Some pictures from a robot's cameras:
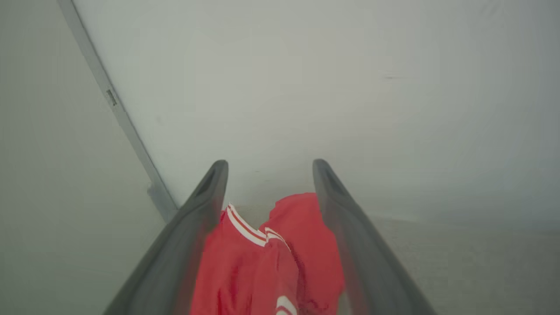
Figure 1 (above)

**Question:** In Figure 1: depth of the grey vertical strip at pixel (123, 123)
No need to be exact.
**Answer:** 0.56 m

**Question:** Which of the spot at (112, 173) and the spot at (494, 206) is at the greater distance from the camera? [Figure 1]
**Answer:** The spot at (112, 173)

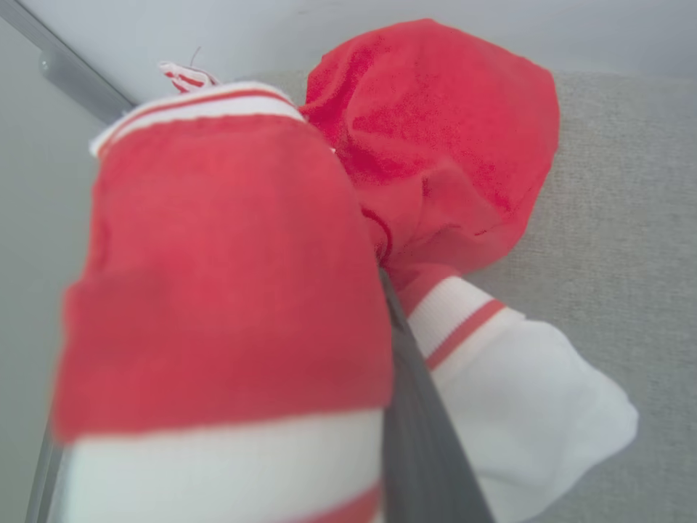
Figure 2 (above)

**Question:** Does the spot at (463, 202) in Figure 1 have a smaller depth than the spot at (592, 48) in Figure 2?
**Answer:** No

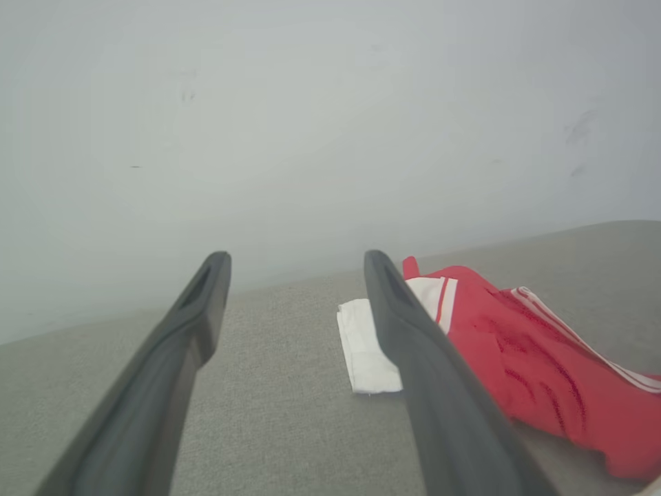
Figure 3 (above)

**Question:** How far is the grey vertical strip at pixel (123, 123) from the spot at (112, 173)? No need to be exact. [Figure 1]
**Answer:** 0.14 m

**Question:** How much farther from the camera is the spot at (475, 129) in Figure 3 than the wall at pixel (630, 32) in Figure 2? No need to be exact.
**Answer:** 0.33 m

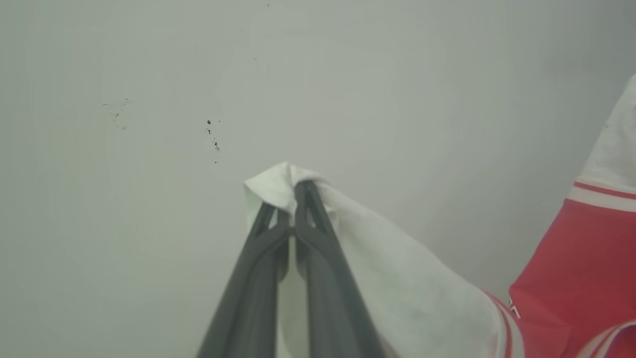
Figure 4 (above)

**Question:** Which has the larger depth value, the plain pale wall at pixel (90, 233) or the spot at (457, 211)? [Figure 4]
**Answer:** The spot at (457, 211)

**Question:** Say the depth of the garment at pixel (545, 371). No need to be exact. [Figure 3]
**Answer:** 0.25 m

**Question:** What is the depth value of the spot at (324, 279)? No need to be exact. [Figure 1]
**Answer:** 0.21 m

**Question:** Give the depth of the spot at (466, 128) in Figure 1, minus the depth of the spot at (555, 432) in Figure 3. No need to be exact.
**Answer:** 0.12 m

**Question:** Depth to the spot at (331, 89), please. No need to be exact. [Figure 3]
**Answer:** 0.55 m

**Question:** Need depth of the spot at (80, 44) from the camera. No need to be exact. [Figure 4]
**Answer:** 0.31 m

